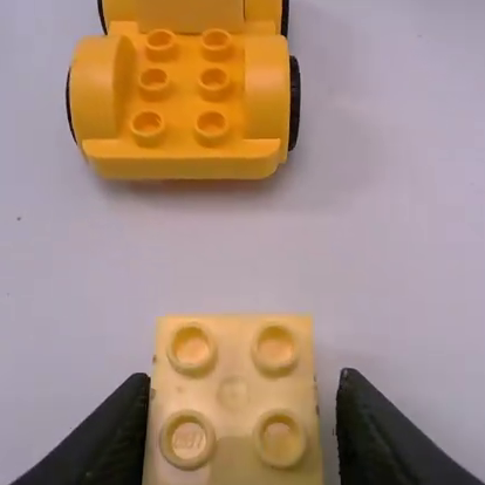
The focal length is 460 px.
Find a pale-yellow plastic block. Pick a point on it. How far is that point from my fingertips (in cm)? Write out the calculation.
Where the fingertips would meet: pixel (244, 396), depth ≈ 9.5 cm
Pale-yellow plastic block: pixel (233, 438), depth ≈ 8.3 cm
Ahead = object depth − fingertip depth = 8.3 − 9.5 = -1.2 cm
Right of the fingertips ≈ -0.2 cm
Down from the fingertips ≈ 0.3 cm
Total distance = √(ahead² + right² + down²) = √((-1.2)² + (-0.2)² + 0.3²) = 1.3 cm
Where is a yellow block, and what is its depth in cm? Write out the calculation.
Location: (168, 106)
Edges: (70, 100), (289, 100)
Span in the image = 289 − 70 = 219 px
Real span ≈ 5.4 cm
Depth = focal length × real span / span in the image = 460 × 5.4 / 219 = 11.3 cm
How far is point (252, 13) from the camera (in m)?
0.137
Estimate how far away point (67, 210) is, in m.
0.132
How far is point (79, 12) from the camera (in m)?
0.178
